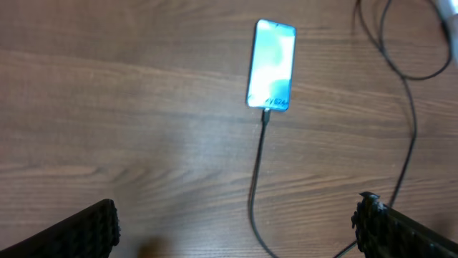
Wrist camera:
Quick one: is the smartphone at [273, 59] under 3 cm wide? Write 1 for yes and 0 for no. 0
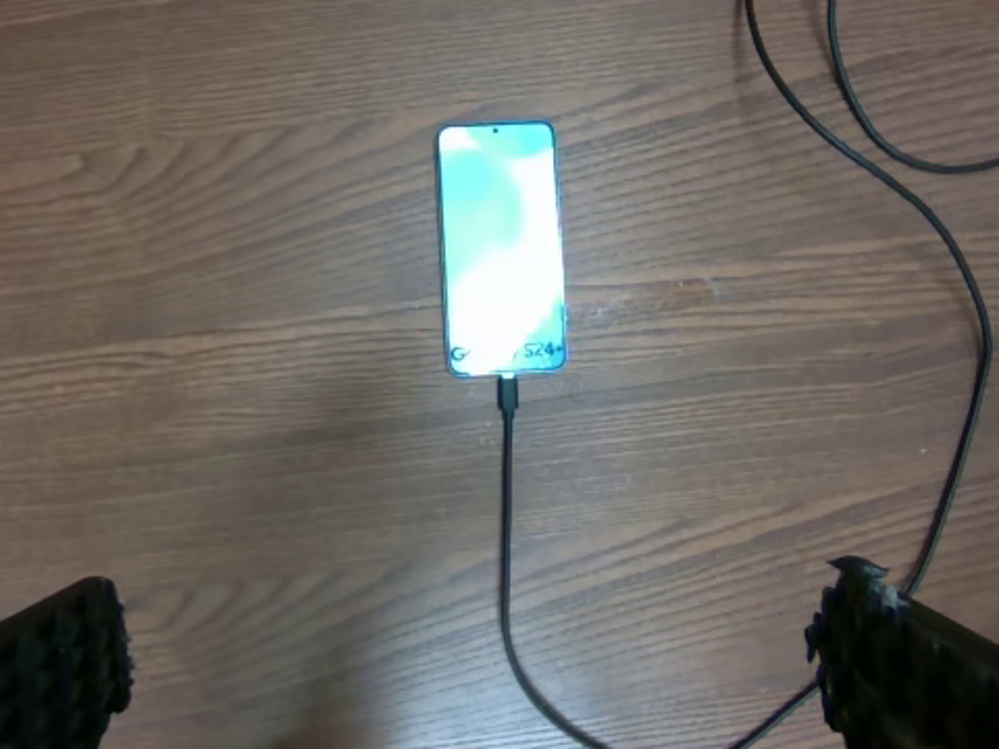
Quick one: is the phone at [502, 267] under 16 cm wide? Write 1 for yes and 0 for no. 1
